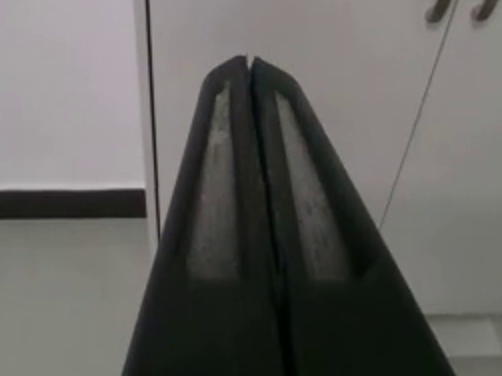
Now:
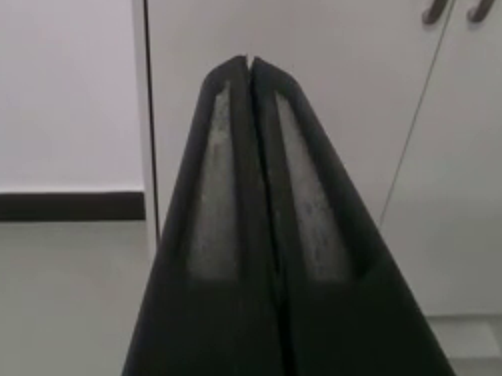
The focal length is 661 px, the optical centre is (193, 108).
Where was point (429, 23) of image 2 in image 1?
[432, 21]
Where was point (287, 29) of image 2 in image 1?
[289, 27]
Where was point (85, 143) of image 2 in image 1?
[85, 140]
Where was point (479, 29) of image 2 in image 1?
[482, 27]
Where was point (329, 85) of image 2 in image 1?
[331, 83]
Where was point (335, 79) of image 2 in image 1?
[337, 77]
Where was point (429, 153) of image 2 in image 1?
[431, 151]
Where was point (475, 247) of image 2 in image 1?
[476, 246]
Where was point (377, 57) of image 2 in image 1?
[379, 55]
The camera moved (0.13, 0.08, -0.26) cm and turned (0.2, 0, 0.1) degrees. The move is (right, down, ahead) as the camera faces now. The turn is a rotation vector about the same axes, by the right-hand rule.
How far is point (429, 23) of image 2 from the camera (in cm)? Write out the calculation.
In image 1: (432, 21)
Lens distortion: small
Corrected for the turn = (432, 21) rotated by (-0.2, 0, -0.1) degrees = (432, 23)
Parallax in x = 432 - 429 = 3 px, too small to triangulate
Estimated depth ≈ 50.4 cm
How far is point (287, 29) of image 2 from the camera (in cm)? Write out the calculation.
In image 1: (289, 27)
Lens distortion: small
Corrected for the turn = (289, 27) rotated by (-0.2, 0, -0.1) degrees = (289, 29)
Parallax in x = 289 - 287 = 2 px, too small to triangulate
Estimated depth ≈ 50.7 cm
